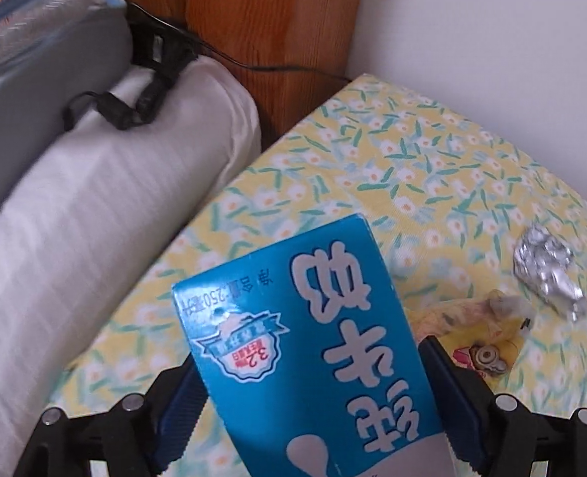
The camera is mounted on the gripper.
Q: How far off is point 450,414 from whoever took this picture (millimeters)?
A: 74 millimeters
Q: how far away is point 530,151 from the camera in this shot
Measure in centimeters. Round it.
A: 31 centimeters
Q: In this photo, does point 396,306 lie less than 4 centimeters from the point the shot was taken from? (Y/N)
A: N
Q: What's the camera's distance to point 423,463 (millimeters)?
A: 72 millimeters
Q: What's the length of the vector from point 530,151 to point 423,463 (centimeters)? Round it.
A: 41 centimeters
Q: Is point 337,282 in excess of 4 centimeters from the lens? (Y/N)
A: Y
